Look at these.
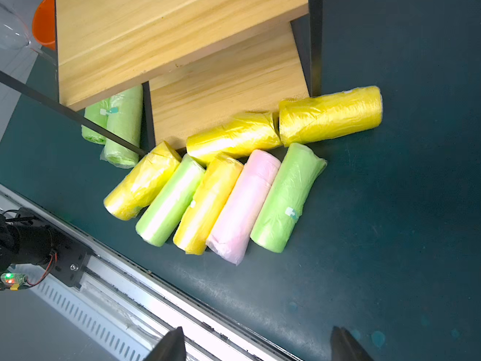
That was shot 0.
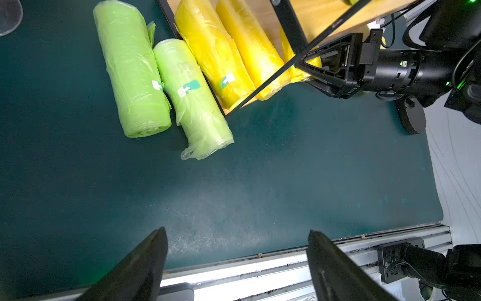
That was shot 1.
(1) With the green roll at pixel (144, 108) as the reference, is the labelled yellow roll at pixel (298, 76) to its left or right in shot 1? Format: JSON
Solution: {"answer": "right"}
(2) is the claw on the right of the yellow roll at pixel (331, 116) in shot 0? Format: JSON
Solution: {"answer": false}
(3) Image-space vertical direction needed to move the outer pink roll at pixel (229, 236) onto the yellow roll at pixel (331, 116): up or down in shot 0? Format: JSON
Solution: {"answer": "up"}
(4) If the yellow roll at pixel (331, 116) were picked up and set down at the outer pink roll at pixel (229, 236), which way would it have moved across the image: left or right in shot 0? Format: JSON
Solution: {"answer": "left"}
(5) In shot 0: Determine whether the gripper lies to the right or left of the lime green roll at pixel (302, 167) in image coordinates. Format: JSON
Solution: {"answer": "left"}
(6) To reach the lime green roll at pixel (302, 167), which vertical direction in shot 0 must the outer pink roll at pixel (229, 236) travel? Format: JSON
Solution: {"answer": "up"}
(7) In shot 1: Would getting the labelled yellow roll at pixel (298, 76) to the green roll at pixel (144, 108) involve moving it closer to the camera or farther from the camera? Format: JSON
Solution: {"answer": "closer"}
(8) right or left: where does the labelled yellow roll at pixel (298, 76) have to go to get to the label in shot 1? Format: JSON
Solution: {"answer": "left"}
